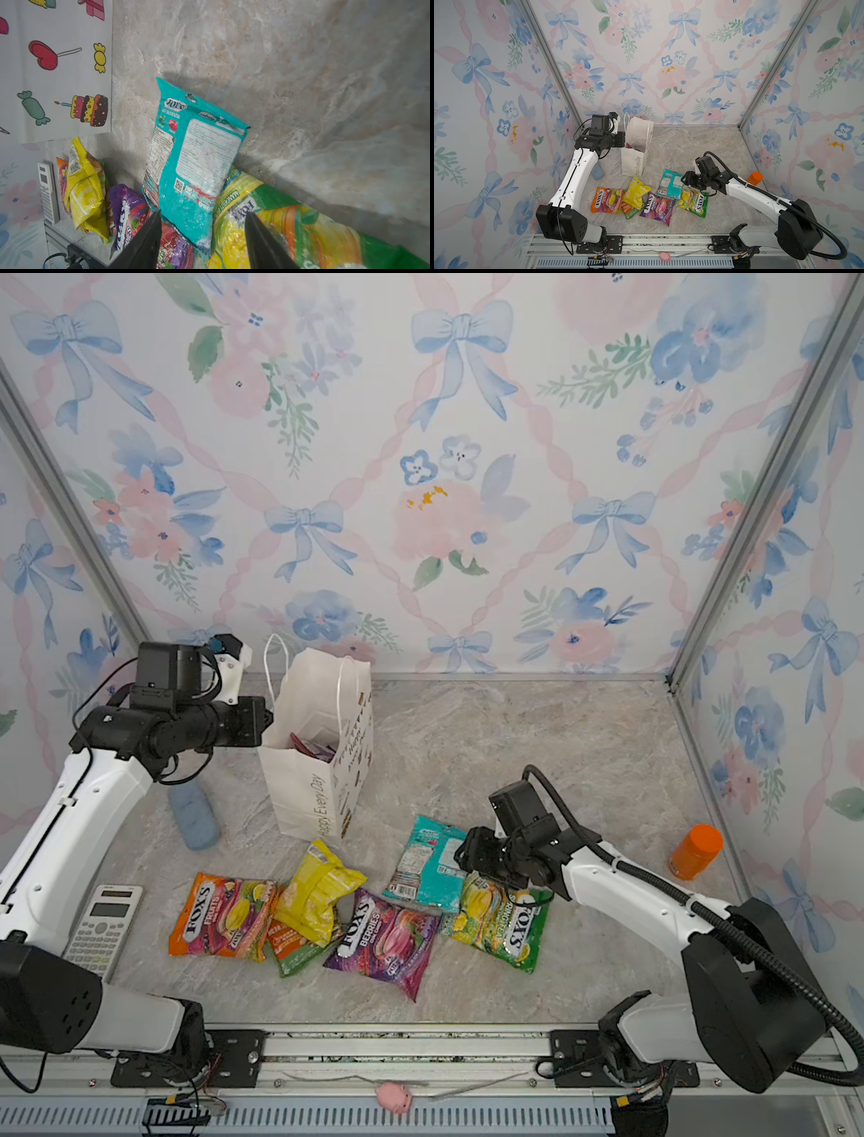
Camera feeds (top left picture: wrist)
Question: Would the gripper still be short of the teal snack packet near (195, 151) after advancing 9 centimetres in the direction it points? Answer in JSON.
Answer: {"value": false}

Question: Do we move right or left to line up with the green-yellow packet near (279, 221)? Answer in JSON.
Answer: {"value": "right"}

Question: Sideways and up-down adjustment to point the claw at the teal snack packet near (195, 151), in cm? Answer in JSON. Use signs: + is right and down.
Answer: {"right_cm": -1.2, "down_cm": -0.5}

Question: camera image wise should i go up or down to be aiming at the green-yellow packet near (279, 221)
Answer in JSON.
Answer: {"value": "down"}

